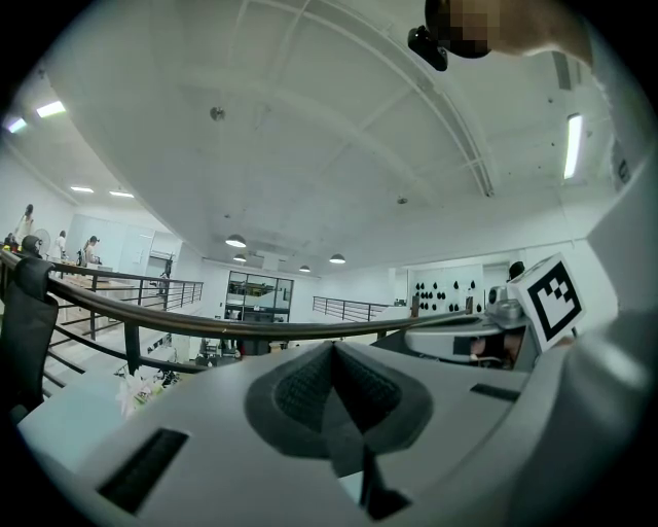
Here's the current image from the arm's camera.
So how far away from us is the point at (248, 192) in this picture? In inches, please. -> 133.8 inches
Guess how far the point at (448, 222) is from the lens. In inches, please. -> 120.2 inches
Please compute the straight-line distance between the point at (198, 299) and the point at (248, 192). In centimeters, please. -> 486.9 centimeters
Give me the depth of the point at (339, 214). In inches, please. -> 168.5 inches
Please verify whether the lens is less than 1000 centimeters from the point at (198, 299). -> Yes
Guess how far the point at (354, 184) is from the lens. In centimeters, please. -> 312.3 centimeters
